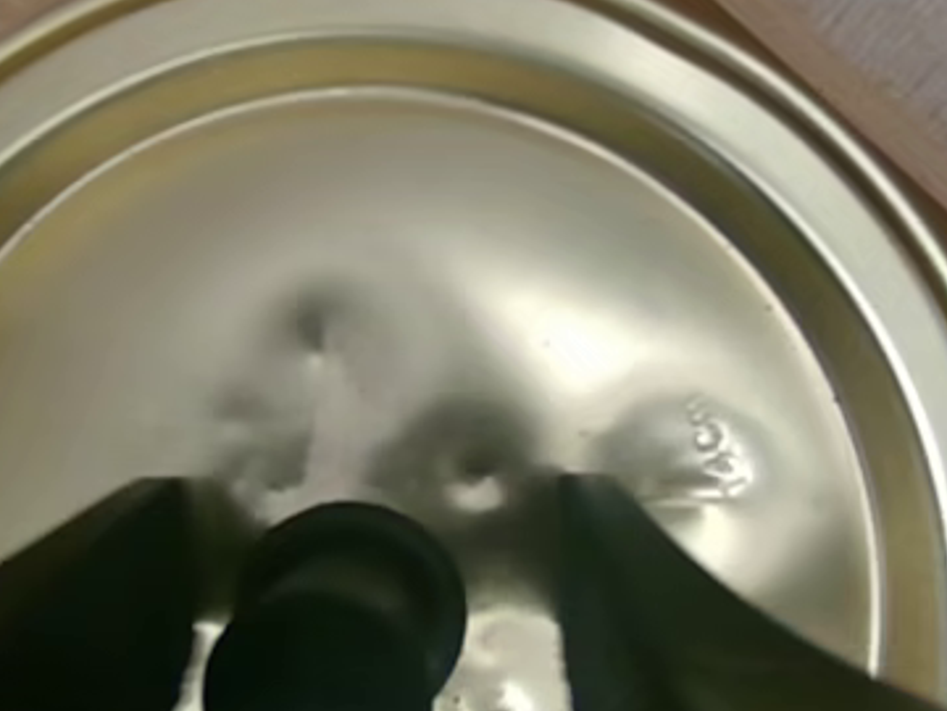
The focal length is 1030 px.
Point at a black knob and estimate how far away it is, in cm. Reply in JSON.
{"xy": [335, 657], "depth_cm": 10.4}
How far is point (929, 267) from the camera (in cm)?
12.7
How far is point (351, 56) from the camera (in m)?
0.134
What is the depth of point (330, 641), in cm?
10.4
